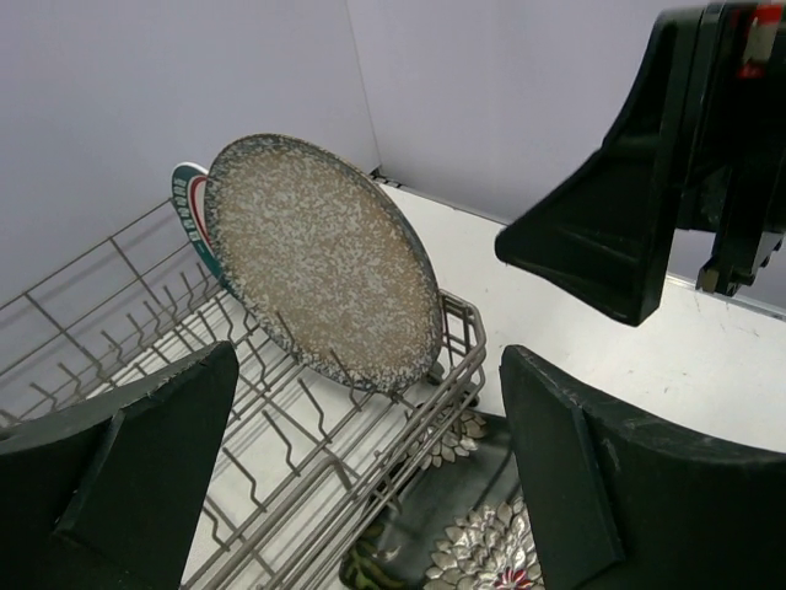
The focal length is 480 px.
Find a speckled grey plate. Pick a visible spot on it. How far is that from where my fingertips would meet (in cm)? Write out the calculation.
Where the fingertips would meet: pixel (366, 354), depth ≈ 14.9 cm
Speckled grey plate: pixel (321, 257), depth ≈ 44.6 cm
Forward = object depth - fingertip depth = 44.6 - 14.9 = 29.7 cm
Right of the fingertips ≈ -5.2 cm
Down from the fingertips ≈ -5.6 cm
Distance = sqrt(forward^2 + right^2 + down^2) = sqrt(29.7^2 + (-5.2)^2 + (-5.6)^2) = 30.7 cm
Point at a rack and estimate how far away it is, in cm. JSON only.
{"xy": [274, 466], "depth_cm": 51.3}
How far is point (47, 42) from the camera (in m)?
0.470
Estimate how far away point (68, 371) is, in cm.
59.7
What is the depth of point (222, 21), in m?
0.584
